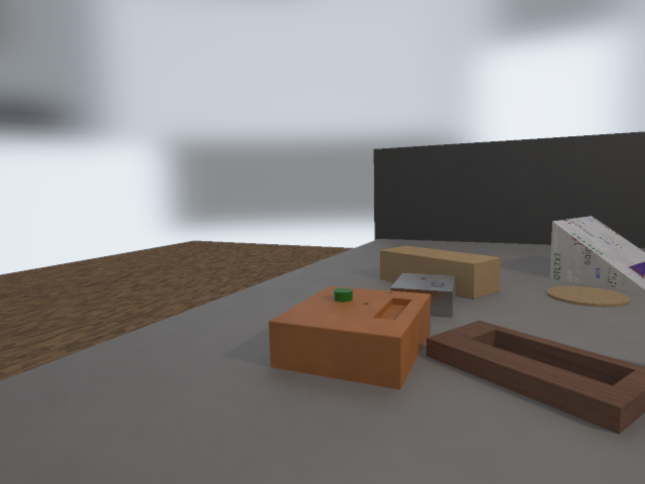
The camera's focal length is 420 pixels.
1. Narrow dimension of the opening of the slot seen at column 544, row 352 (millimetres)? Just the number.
39
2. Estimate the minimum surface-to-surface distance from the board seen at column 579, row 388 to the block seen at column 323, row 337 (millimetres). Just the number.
7
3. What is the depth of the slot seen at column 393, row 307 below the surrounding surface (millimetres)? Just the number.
7
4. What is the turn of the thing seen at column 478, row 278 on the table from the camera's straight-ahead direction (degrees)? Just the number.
38
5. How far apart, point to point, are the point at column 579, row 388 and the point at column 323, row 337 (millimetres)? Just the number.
180
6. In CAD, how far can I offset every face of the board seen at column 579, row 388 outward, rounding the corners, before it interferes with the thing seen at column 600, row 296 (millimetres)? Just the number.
186
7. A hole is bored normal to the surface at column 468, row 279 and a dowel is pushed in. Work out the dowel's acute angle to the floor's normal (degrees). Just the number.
90
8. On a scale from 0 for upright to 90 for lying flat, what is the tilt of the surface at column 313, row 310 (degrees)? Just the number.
90
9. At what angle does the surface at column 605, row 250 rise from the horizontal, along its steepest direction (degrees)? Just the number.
34
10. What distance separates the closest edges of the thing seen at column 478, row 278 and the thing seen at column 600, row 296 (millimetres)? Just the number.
59
